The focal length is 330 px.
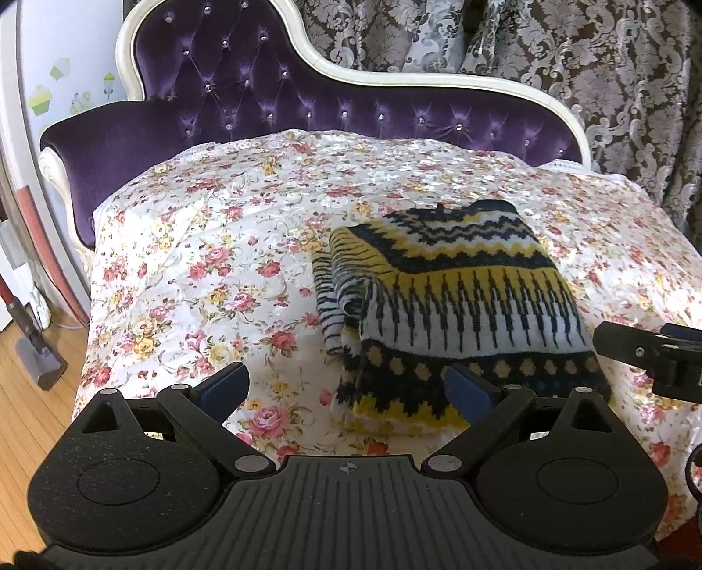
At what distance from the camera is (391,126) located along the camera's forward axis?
72.6 cm

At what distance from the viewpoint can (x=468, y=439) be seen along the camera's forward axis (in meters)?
0.068

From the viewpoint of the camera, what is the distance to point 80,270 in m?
0.652

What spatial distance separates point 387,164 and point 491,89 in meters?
0.396

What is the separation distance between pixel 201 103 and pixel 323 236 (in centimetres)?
59.7

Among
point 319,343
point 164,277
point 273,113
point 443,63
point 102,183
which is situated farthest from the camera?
point 273,113

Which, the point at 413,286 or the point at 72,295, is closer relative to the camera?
the point at 413,286

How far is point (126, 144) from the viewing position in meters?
0.519

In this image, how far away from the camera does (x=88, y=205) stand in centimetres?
46.3

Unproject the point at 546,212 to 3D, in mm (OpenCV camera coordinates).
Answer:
(319, -127, 441)

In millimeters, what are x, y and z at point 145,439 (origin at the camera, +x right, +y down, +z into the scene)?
(-48, 35, 60)

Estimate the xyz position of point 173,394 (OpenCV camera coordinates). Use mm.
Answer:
(-53, 32, 87)

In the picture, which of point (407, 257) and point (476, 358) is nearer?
point (476, 358)

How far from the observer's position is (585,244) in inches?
15.18

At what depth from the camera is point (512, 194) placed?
494mm

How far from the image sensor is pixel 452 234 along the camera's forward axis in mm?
287

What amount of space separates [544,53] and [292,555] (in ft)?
3.121

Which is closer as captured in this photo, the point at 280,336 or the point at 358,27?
the point at 280,336

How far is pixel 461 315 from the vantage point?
8.11 inches

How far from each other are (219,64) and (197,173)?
14.55 inches

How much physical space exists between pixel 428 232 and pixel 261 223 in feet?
0.671

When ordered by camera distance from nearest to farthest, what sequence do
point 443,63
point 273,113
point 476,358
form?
point 476,358
point 443,63
point 273,113

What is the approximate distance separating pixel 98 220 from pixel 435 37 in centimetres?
81.3
